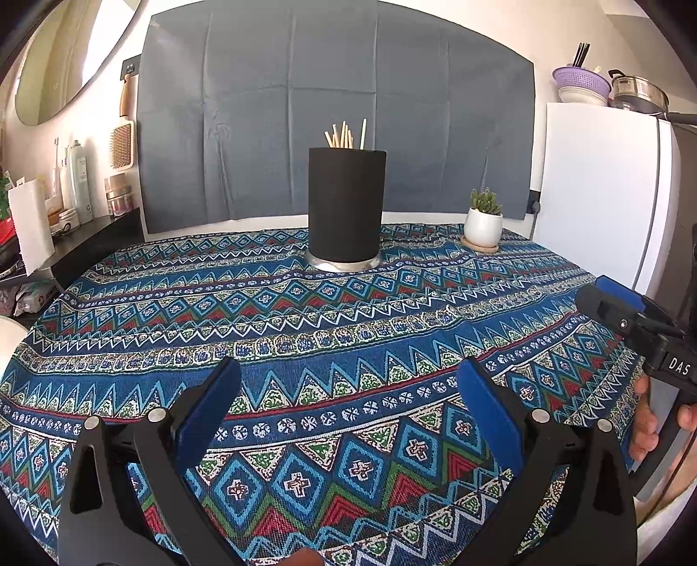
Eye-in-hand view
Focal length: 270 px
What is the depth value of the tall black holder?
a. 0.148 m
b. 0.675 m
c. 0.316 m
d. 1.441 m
c
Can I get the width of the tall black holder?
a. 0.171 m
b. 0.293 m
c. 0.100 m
c
